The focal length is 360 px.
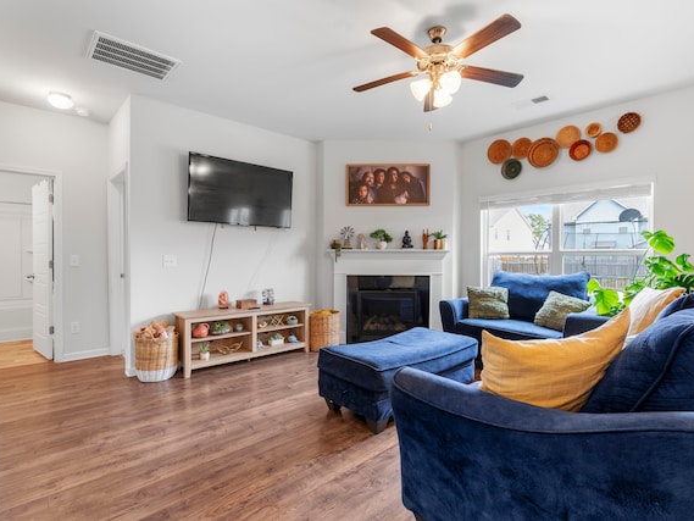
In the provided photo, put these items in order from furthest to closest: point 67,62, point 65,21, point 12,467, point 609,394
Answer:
point 67,62
point 65,21
point 12,467
point 609,394

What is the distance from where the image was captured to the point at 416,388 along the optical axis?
1.24 meters

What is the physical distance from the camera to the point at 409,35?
7.85 feet

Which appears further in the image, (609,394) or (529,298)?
(529,298)

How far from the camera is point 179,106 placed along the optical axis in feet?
11.9

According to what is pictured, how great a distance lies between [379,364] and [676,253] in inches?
116

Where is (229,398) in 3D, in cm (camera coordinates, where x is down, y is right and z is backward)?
(106, -89, -283)

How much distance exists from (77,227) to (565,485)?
4630 mm

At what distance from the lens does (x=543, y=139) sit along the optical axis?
3881 millimetres

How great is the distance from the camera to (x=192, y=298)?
375 centimetres

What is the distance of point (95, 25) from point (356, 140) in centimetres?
275

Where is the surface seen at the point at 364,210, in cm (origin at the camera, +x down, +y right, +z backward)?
(-63, 23, -455)

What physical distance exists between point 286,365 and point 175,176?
2161mm

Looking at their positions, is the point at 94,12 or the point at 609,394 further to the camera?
the point at 94,12

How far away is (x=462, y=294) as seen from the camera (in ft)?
15.4

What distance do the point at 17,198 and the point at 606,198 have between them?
7111 mm

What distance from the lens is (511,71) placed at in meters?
2.80

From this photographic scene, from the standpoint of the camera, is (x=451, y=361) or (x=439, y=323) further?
(x=439, y=323)

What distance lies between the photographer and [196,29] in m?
2.39

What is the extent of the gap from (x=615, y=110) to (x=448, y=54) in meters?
2.33

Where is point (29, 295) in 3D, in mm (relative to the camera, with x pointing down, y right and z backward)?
(469, -4184, -5007)

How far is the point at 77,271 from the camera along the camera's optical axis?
12.9 ft

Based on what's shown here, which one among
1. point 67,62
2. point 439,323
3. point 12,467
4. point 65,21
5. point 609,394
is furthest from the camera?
point 439,323
